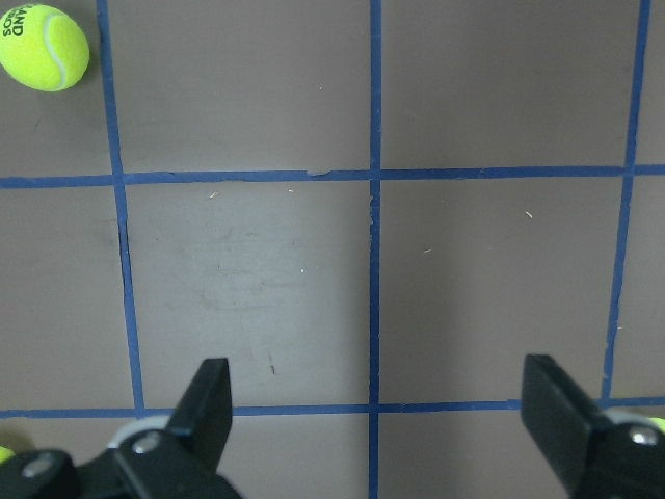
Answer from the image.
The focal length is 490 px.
- Is pixel <411, 182> out past 340 millimeters from the camera?
- Yes.
- What is the distance between the camera and pixel <374, 126> (millimetres)? Tell me briefly.
- Pixel <374, 126> sits 442 millimeters from the camera.
- Depth of pixel <1, 202> from the viewer (millimetres)? Tell me briefly.
- From the lens, pixel <1, 202> is about 450 millimeters away.
- I need the actual distance from pixel <1, 202> to pixel <229, 129>, not the on-screen one. Answer in millimetres. Tell me briefly.
- The 3D distance between pixel <1, 202> and pixel <229, 129> comes to 224 millimeters.
- how far apart pixel <57, 214> and pixel <410, 339>
Answer in millimetres. Tell me briefly.
- The estimated distance from pixel <410, 339> to pixel <57, 214> is 357 millimeters.
- What's the camera's distance to pixel <410, 339> (millimetres)? Tell me briefly.
- The photo places pixel <410, 339> at a depth of 483 millimeters.
- How far would I have to move to get from pixel <411, 182> to pixel <374, 126> in a straight line (millimetres)? Tell me briefly.
- The estimated distance from pixel <374, 126> to pixel <411, 182> is 62 millimeters.
- I'd like the distance from the camera to pixel <57, 214>. Answer in millimetres. Answer in a sentence.
- The estimated depth of pixel <57, 214> from the camera is 453 millimeters.
